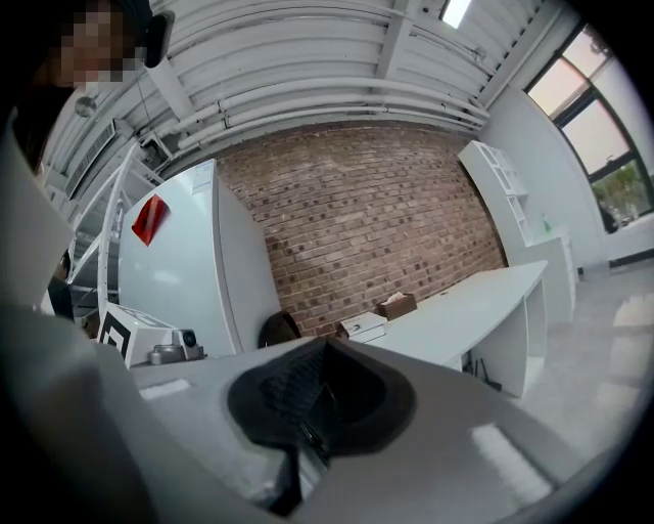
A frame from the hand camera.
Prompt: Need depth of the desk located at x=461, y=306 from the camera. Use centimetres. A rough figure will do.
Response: I'd estimate 60 centimeters.

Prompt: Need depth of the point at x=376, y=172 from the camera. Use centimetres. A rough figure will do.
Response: I'd estimate 115 centimeters.

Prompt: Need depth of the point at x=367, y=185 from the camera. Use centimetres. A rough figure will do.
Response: I'd estimate 111 centimeters.

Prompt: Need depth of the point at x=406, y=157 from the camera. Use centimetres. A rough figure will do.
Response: I'd estimate 121 centimeters.

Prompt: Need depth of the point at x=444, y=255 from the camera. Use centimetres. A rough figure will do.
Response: I'd estimate 104 centimeters.

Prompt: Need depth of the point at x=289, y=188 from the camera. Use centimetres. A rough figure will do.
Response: I'd estimate 107 centimeters.

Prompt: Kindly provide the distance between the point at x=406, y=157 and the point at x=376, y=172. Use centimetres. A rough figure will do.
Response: About 43 centimeters, straight-line.

